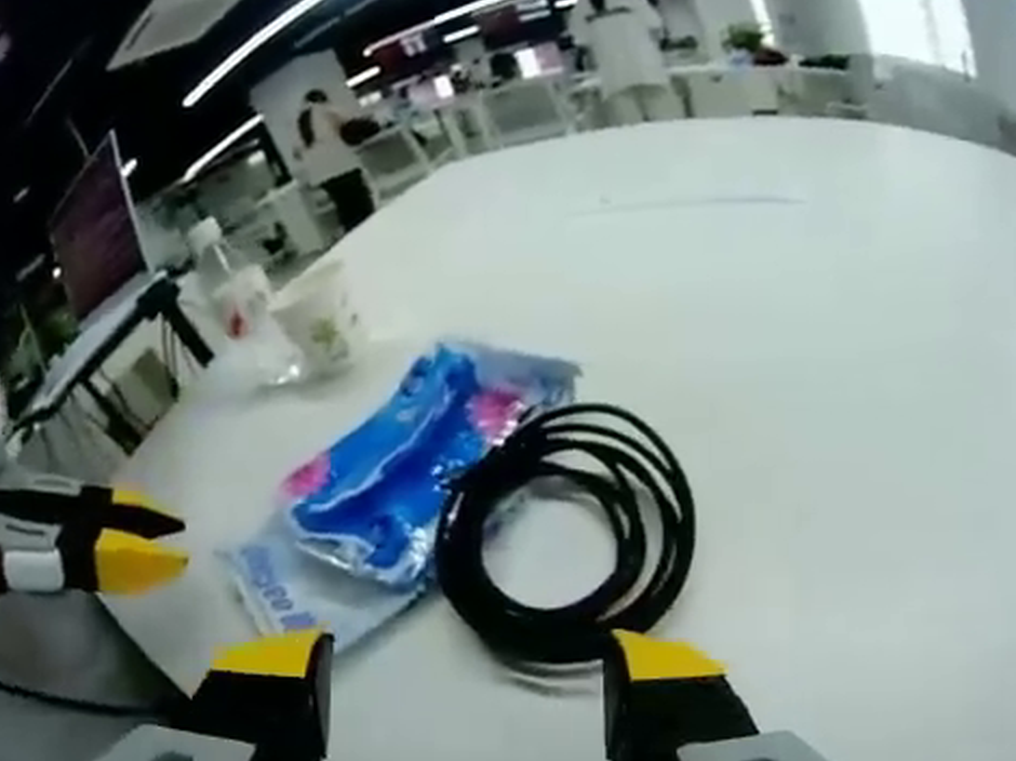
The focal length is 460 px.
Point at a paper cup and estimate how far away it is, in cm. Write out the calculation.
Position in the image: (316, 314)
Edges: (290, 340), (351, 302)
Span in pixels = sqrt((351 - 290)^2 + (340 - 302)^2) = 72 px
Actual span ≈ 6.1 cm
Distance from the camera = focal length * actual span / span in pixels = 460 * 6.1 / 72 = 39.0 cm
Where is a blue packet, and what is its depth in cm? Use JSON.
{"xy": [364, 502], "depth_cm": 21.8}
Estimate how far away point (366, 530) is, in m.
0.213
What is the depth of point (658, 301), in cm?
30.4
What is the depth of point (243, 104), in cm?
352.8
